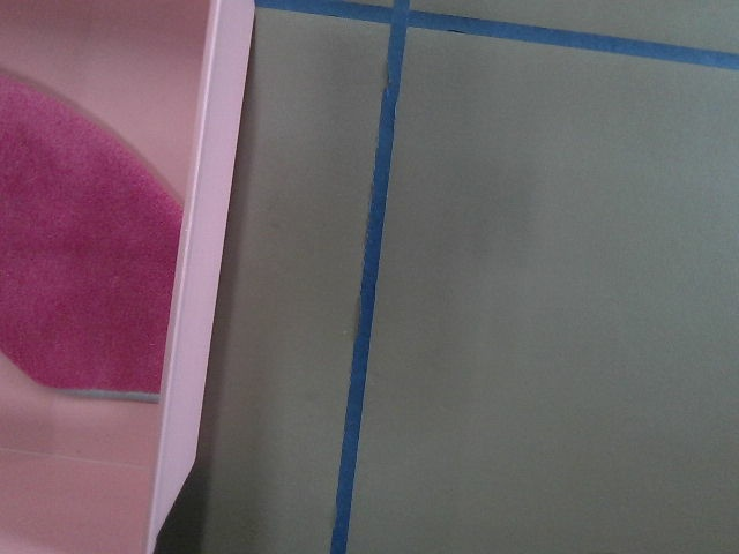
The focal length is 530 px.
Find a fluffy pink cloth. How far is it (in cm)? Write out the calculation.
Pixel: (90, 224)
Endpoints: (90, 122), (90, 388)
Apparent size = 388 − 122 = 266 px
True size ≈ 16.5 cm
Depth = focal length × true size / apparent size = 530 × 16.5 / 266 = 32.9 cm
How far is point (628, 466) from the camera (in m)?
0.35
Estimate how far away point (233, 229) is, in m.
0.34
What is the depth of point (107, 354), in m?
0.33
